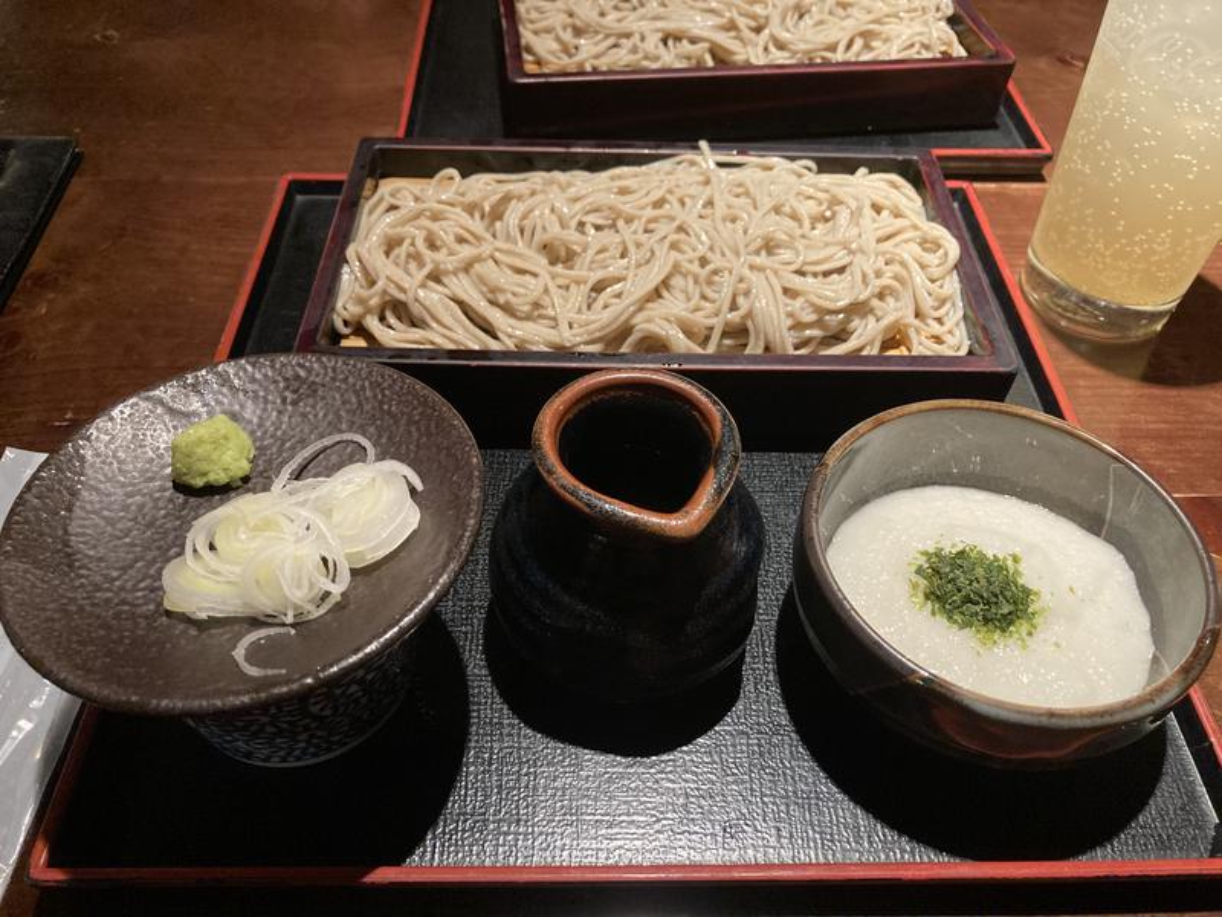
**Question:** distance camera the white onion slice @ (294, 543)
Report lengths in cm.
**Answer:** 27.2 cm

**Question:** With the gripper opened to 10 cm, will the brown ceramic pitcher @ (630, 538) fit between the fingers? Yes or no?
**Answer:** yes

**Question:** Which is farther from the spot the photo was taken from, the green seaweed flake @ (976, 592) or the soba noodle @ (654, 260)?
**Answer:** the soba noodle

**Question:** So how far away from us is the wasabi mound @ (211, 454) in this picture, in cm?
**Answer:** 29.4 cm

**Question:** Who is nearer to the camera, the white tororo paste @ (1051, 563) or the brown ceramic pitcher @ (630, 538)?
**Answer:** the brown ceramic pitcher

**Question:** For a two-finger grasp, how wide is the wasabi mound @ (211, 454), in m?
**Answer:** 0.021 m

